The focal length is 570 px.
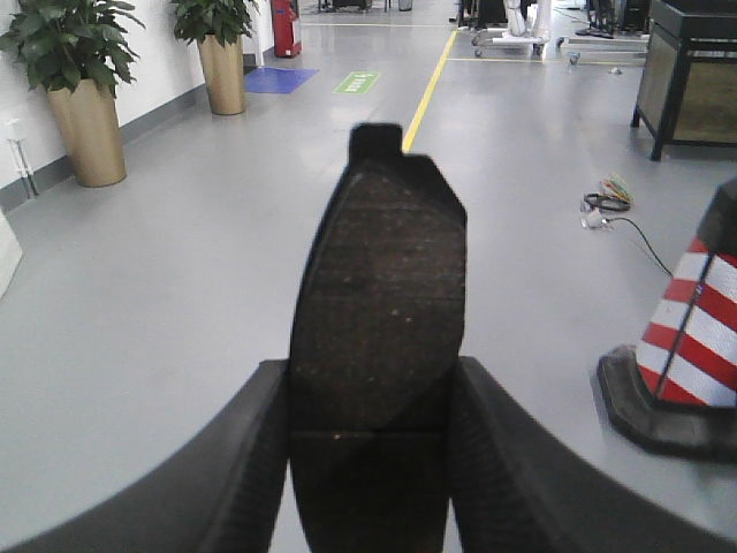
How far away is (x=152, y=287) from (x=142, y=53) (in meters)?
2.049

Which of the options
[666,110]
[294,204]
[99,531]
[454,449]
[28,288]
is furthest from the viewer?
[666,110]

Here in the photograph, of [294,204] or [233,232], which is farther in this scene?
[294,204]

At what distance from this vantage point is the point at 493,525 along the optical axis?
85 millimetres

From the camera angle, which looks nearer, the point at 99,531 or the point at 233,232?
the point at 99,531

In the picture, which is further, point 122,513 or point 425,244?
point 425,244

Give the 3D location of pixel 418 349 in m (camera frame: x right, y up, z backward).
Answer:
(0.010, -0.018, -0.113)

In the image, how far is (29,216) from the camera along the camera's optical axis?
8.588 ft

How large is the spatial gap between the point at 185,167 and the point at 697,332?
257.8 cm

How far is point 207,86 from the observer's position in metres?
3.941

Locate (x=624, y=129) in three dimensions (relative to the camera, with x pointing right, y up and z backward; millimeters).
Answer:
(1589, 793, -3540)

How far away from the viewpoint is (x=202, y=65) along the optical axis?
386.6 cm

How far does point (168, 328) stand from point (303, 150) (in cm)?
171.2

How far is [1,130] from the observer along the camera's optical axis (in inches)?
100.35

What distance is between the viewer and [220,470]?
0.080 meters

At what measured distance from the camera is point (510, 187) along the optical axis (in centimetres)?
282.9

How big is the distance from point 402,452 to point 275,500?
0.087 ft

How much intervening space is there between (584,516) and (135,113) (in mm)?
3808

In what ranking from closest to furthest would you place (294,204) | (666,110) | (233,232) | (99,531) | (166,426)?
(99,531) < (166,426) < (233,232) < (294,204) < (666,110)

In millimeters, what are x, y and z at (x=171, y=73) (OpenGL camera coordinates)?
(-1312, 1231, -3814)

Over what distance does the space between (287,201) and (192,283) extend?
0.761m

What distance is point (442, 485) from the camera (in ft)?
0.383

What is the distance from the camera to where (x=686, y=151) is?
3194 millimetres
